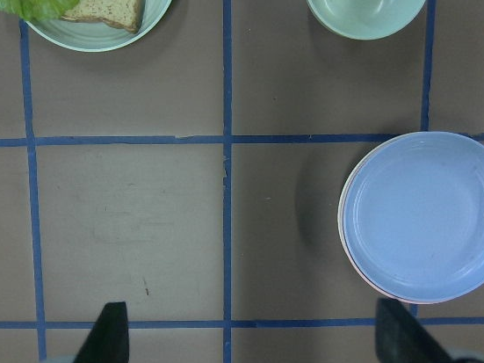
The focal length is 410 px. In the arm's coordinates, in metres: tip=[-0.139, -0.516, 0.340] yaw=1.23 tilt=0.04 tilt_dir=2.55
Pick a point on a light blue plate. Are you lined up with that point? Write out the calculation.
Light blue plate: at (417, 209)
Where the gripper would land: (227, 189)
Gap right in the image: about 0.235 m
Gap up in the image: about -0.029 m
Image right, in the arm's axes = (cos(yaw), sin(yaw)) = (cos(1.23), sin(1.23)) = (0.334, 0.942)
Image up, in the arm's axes = (-sin(yaw), cos(yaw)) = (-0.942, 0.334)
Move = gap right * image right + gap up * image up = 0.235 * (0.334, 0.942) + (-0.029) * (-0.942, 0.334) = (0.106, 0.212) m
New position = tip + move = (-0.139, -0.516) + (0.106, 0.212) = (-0.033, -0.304) m
Length of the move = sqrt(0.106^2 + 0.212^2) = 0.237 m
Lined up (within 0.02 m)? 0.237 >= 0.02, so no
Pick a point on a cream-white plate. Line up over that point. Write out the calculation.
Cream-white plate: at (77, 36)
Where the gripper would land: (227, 189)
Gap right in the image: about -0.171 m
Gap up in the image: about 0.186 m
Image right, in the arm's axes = (cos(yaw), sin(yaw)) = (cos(1.23), sin(1.23)) = (0.334, 0.942)
Image up, in the arm's axes = (-sin(yaw), cos(yaw)) = (-0.942, 0.334)
Move = gap right * image right + gap up * image up = -0.171 * (0.334, 0.942) + 0.186 * (-0.942, 0.334) = (-0.232, -0.099) m
New position = tip + move = (-0.139, -0.516) + (-0.232, -0.099) = (-0.371, -0.615) m
Length of the move = sqrt((-0.232)^2 + (-0.099)^2) = 0.252 m
Lined up before moving (within 0.02 m)? 0.252 >= 0.02, so no
